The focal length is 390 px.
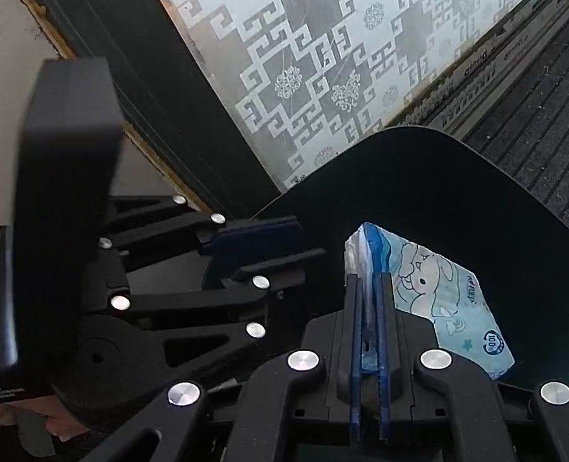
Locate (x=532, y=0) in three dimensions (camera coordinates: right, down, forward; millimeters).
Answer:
(410, -394, 479)

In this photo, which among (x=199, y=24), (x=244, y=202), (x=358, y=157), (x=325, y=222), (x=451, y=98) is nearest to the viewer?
(x=199, y=24)

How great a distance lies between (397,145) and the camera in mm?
281

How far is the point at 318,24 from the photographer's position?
0.962 feet

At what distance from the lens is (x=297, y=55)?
30.5cm

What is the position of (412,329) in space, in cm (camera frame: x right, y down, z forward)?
(3.2, 2.6, 9.6)

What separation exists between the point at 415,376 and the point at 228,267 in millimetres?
139

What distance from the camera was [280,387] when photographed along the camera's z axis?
76 millimetres

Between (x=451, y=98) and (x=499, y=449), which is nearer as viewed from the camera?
(x=499, y=449)

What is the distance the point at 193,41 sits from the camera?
24.1cm

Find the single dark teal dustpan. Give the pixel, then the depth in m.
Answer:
[559,263], 0.217 m

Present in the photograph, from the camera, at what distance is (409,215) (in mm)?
359

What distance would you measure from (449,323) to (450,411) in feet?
0.226

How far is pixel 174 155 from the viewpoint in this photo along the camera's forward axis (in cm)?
27.1

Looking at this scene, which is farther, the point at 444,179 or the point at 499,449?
the point at 444,179

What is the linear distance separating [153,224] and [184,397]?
12.6cm

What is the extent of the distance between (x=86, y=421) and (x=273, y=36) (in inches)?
10.97

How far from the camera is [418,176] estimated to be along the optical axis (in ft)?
0.995
